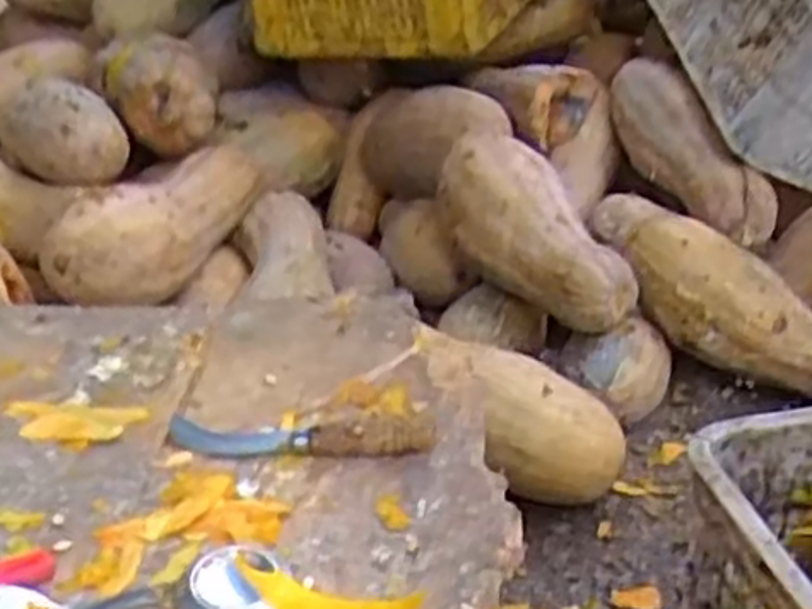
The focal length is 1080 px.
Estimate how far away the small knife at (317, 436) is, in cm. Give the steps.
Edges: (167, 438), (433, 435)
Actual span across the view ≈ 18.0 cm
Span in pixels = √((433 - 167)² + (438 - 435)²) = 266 px
Depth = focal length × actual span / span in pixels = 1080 × 18.0 / 266 = 73.1 cm
